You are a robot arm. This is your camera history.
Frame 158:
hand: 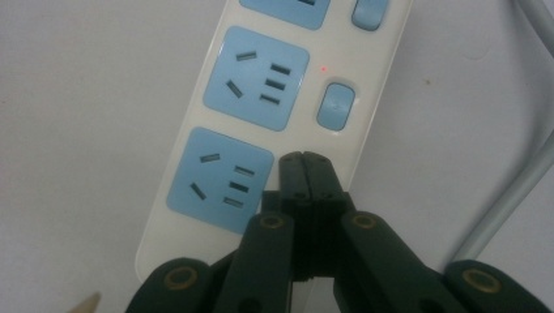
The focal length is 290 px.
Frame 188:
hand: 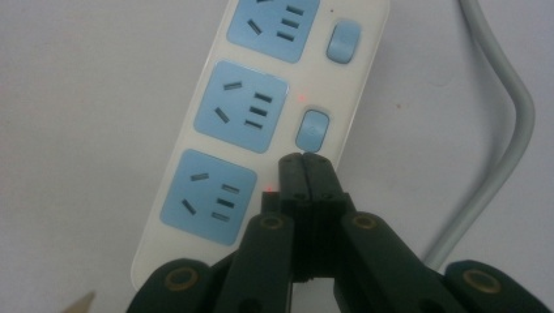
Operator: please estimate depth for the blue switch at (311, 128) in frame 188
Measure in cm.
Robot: 12.4 cm
